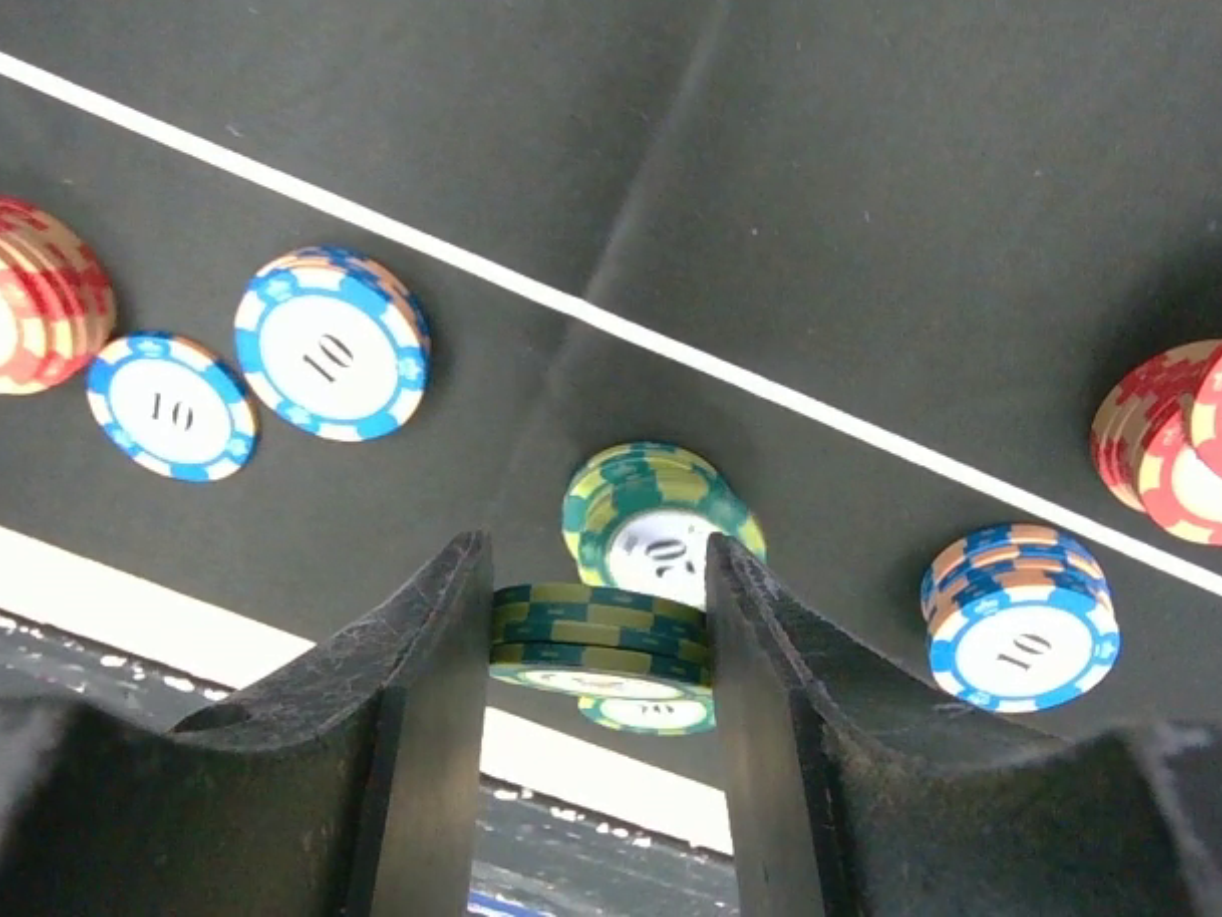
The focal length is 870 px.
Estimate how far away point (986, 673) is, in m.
0.198
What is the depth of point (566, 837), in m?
0.285
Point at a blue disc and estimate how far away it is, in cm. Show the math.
Position in the image: (165, 396)
Edges: (109, 345), (235, 471)
Size in the image = √((235 - 109)² + (471 - 345)²) = 178 px
Physical size ≈ 4.0 cm
Depth = focal length · physical size / size in the image = 870 · 4.0 / 178 = 19.6 cm
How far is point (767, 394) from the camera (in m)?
0.187
